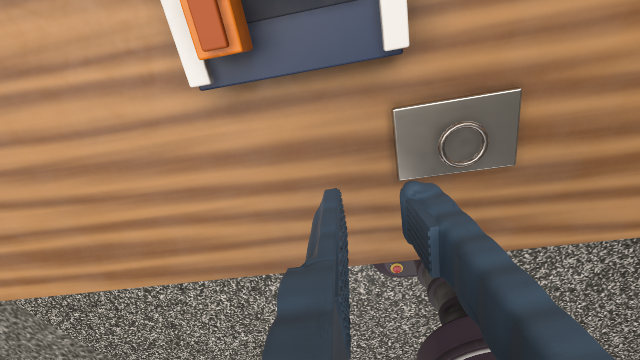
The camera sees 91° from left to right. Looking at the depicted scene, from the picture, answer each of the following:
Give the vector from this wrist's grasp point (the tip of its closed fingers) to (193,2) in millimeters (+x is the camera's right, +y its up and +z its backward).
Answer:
(-103, 142, -13)

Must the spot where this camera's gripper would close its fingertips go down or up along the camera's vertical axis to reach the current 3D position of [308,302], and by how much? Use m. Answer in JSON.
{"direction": "down", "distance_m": 0.023}

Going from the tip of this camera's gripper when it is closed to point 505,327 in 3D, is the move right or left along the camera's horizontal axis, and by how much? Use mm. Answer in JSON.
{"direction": "right", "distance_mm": 46}

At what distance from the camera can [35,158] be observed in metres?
0.361

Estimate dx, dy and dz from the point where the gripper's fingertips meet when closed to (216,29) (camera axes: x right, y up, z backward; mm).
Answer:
(-89, 127, -20)

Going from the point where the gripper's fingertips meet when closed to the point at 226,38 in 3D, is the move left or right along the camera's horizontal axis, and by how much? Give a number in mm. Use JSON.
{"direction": "left", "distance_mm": 83}

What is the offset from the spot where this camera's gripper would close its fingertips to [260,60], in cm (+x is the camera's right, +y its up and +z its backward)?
(-6.7, 12.2, -6.5)

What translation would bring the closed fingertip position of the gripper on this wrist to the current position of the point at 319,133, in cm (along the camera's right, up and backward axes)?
(-1.6, 6.9, -12.5)

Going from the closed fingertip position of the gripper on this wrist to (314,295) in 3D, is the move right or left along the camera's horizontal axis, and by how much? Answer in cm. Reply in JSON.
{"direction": "left", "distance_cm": 1.8}

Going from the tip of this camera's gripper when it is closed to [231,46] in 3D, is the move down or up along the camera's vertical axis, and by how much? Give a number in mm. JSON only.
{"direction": "up", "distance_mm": 119}

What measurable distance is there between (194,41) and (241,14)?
0.042 metres

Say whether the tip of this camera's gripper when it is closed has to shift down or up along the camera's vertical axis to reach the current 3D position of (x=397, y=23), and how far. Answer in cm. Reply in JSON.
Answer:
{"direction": "up", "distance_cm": 14.1}

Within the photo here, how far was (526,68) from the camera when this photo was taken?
0.289 m

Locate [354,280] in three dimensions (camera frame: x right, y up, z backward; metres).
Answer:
(0.168, -0.488, -1.522)

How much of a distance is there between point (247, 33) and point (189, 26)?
0.144 feet

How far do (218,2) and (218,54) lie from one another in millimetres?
34

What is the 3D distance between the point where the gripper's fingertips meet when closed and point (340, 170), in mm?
145

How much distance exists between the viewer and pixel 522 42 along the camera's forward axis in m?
0.280

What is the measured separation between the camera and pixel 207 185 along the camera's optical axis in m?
0.362

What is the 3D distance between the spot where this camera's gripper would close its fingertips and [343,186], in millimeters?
151
